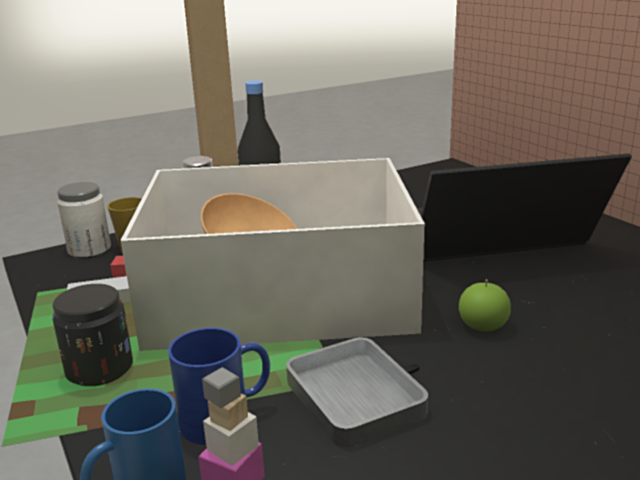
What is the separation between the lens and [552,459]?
2.395 feet

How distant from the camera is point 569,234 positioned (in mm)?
1199

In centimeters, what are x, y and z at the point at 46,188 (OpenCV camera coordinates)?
(-153.0, -28.8, 379.1)

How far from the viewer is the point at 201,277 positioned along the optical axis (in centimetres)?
91.3

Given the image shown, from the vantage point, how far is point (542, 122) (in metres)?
1.444

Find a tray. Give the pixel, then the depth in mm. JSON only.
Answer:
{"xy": [356, 391], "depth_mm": 846}

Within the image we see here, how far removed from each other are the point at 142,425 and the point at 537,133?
1.085 m

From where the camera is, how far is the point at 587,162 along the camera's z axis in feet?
3.491

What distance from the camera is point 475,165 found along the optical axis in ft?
5.455

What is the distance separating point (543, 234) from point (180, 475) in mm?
771

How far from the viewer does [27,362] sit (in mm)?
936

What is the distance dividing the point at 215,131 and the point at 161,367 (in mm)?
3052

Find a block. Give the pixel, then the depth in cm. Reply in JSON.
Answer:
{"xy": [229, 413], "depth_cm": 60.7}

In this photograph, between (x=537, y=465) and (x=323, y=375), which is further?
(x=323, y=375)

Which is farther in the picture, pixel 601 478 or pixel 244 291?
pixel 244 291

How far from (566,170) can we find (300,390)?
56.1 cm

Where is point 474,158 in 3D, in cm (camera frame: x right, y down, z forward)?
(37.9, -20.0, 166.0)

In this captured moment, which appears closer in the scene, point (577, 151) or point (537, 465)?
point (537, 465)

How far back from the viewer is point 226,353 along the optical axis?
805 mm
